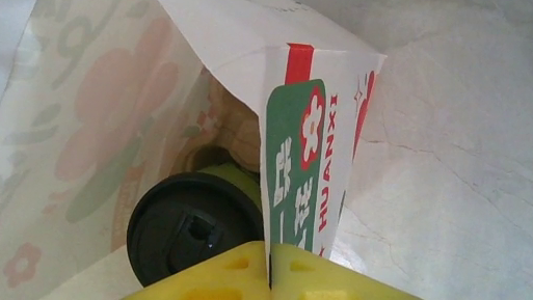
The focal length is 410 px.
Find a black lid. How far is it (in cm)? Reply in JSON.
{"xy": [192, 217], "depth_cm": 21.9}
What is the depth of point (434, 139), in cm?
33.0
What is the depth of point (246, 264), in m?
0.081
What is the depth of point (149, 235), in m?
0.224
